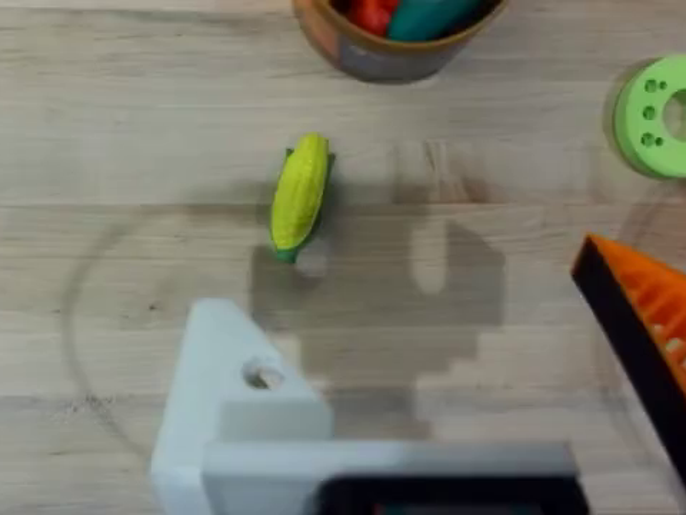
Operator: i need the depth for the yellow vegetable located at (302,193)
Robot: Estimated at 0.343 m.
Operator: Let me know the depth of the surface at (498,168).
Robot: The depth is 0.413 m.
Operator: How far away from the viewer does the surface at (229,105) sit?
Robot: Depth: 0.400 m.
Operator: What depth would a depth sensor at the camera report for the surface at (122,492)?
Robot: The depth is 0.359 m.
